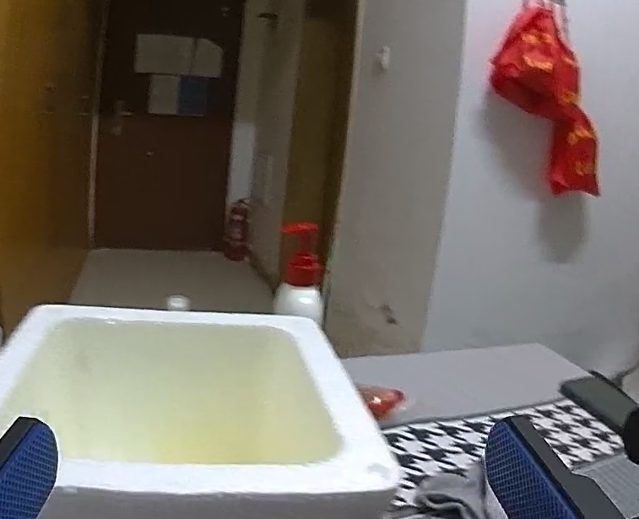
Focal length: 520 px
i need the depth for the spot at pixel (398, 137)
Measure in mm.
1790 mm.

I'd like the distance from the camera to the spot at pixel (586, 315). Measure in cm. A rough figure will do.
184 cm.

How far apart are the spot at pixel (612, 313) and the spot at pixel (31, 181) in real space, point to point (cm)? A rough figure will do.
230 cm.

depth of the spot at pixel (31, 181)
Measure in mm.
1613 mm.

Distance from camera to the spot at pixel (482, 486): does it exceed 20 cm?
Yes.

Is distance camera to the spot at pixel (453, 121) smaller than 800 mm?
No.

